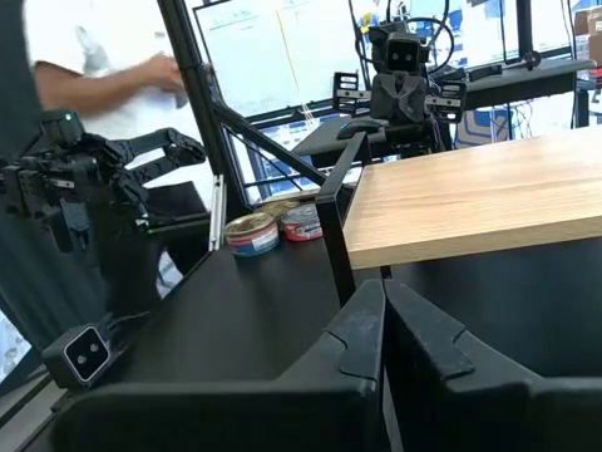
- What's the depth of the spot at (272, 127) in this frame? Answer in m.
- roughly 3.25 meters
- nearer the camera? the spot at (79, 304) or the spot at (388, 114)
- the spot at (388, 114)
- distance from camera to the spot at (16, 406)? Answer in m.
- roughly 1.92 meters
- What depth would a depth sensor at the camera report for the spot at (304, 93)? Answer in m.
- roughly 3.11 meters
- Find the difference in distance from the camera, the spot at (324, 101) versus the spot at (0, 427). Answer in m.
- roughly 1.24 meters
- Any idea how far the spot at (0, 427) is from the spot at (16, 406)? Answer in m.
- roughly 0.10 meters
- How far would I have to move to get from the spot at (388, 114) to the spot at (324, 101) in a straight line? Answer in m.
- roughly 2.68 meters
